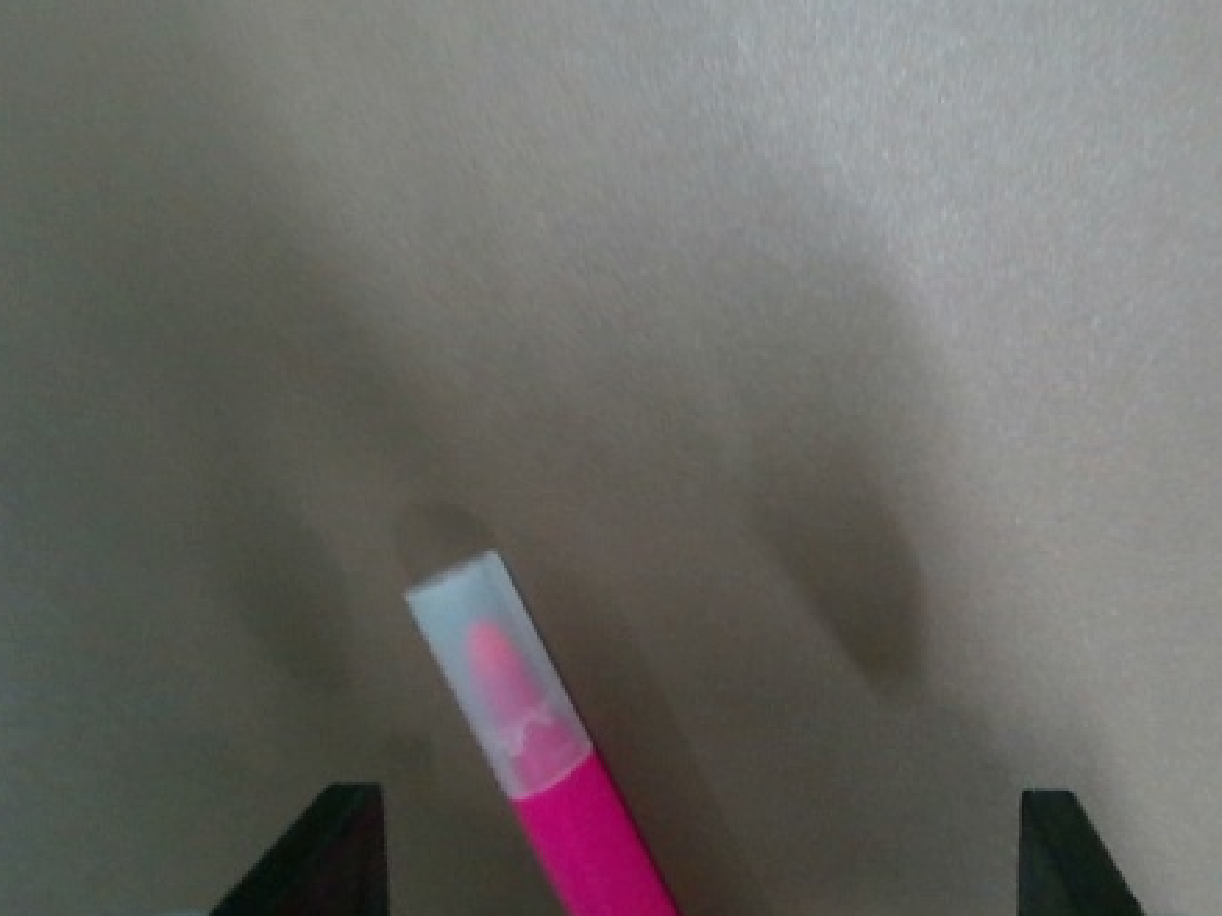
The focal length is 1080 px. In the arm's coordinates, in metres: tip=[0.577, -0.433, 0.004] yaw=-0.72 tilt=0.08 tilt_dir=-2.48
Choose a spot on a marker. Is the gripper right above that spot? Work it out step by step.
Marker: pixel (597, 842)
Where the gripper would land: (711, 778)
Error right in the image ≈ -0.018 m
Error up in the image ≈ -0.008 m
Image right, in the arm's axes = (cos(yaw), sin(yaw)) = (cos(-0.72), sin(-0.72)) = (0.752, -0.659)
Image up, in the arm's axes = (-sin(yaw), cos(yaw)) = (0.659, 0.752)
Move = error right × image right + error up × image up = -0.018 × (0.752, -0.659) + (-0.008) × (0.659, 0.752) = (-0.019, 0.006) m
Goal = tip + move = (0.577, -0.433) + (-0.019, 0.006) = (0.558, -0.427) m
Length of the move = √((-0.019)² + 0.006²) = 0.01992 m
Lined up (within 0.02 m)? 0.01992 < 0.02, so yes
